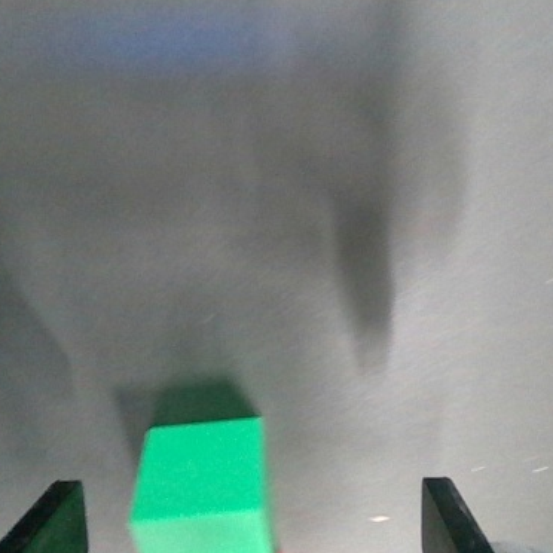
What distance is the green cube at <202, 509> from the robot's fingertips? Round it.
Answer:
About 3 cm from the green cube at <202, 509>.
